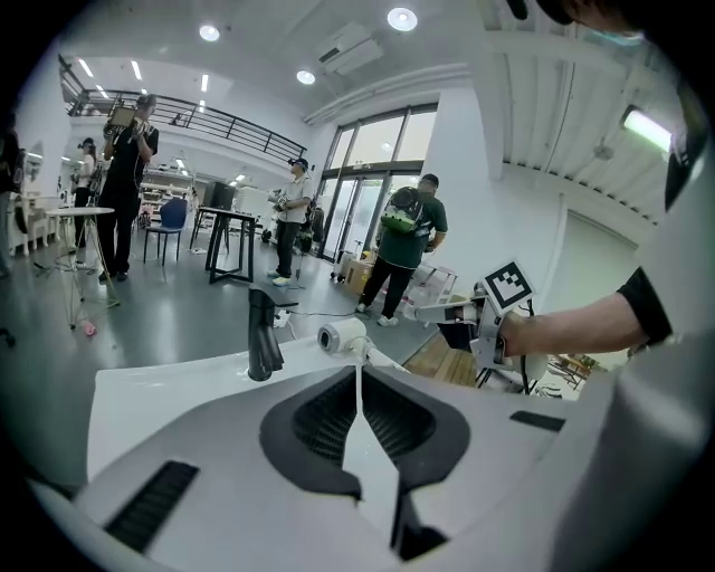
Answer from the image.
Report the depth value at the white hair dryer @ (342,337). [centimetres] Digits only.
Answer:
37.5
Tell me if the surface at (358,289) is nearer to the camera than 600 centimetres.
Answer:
yes
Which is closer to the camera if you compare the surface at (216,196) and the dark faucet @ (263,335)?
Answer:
dark faucet @ (263,335)
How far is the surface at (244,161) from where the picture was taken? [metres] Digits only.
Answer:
3.806
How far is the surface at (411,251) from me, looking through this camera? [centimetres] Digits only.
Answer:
155.3
